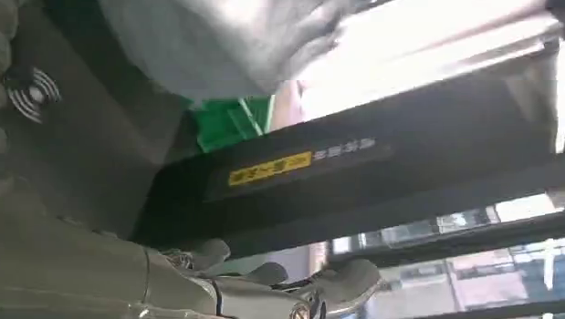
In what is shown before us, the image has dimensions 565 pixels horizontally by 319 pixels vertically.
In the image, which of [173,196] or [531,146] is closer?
[531,146]

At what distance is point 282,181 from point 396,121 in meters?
0.13

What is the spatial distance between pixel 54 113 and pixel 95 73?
0.280 ft

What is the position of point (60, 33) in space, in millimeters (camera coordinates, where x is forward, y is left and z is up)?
(411, 233, 133)

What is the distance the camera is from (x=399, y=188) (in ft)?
1.09

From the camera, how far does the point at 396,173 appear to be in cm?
34.3

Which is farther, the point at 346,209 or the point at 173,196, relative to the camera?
the point at 173,196

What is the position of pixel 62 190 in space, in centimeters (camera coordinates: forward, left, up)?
(37.3, 21.2, -2.9)

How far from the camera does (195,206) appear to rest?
426 mm

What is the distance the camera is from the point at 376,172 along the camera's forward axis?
353mm

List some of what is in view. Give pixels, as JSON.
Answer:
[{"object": "parcel", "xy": [226, 13]}]

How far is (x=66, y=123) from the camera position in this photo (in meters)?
0.39

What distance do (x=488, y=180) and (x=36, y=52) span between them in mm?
422

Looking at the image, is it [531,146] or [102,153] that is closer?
[531,146]

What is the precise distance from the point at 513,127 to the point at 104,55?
0.44 meters

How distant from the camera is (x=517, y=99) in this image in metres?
0.35

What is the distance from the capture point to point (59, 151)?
37.9 cm

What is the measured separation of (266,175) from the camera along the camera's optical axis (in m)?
0.41
